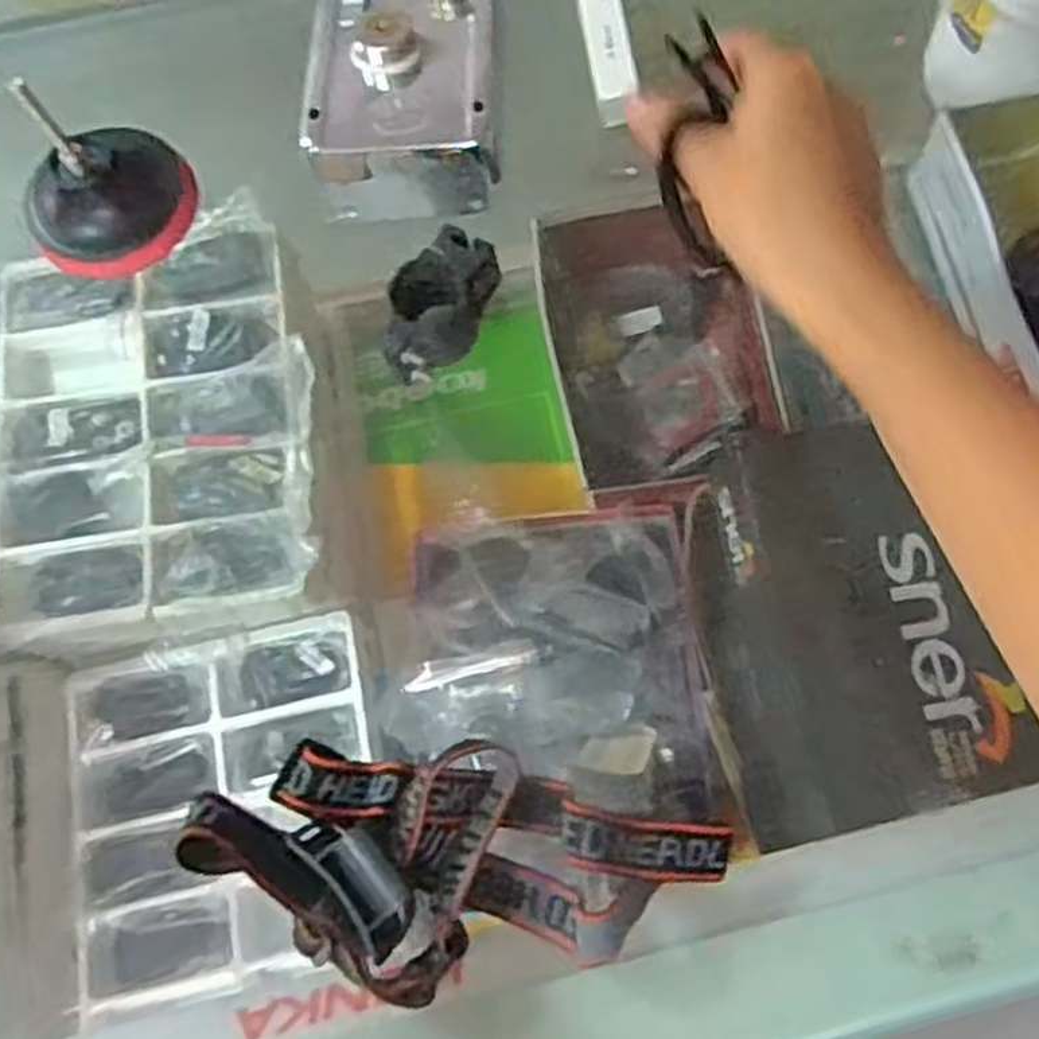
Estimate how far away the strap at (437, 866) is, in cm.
36.3
